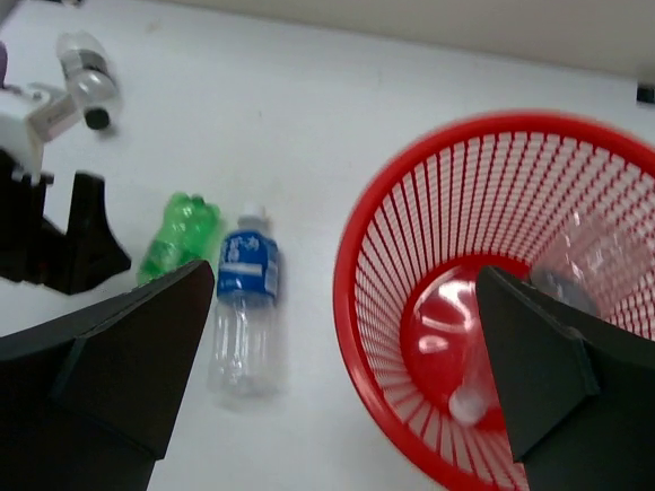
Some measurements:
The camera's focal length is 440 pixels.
(1) From the jaws, how far left or right is the green plastic bottle near (x=186, y=236) (metres)? Roughly is fine.
Solution: Left by 0.20 metres.
(2) Is the green plastic bottle near (x=186, y=236) still farther away than 0.1 metres along the line the tool tip is pointing? Answer yes or no.
Solution: Yes.
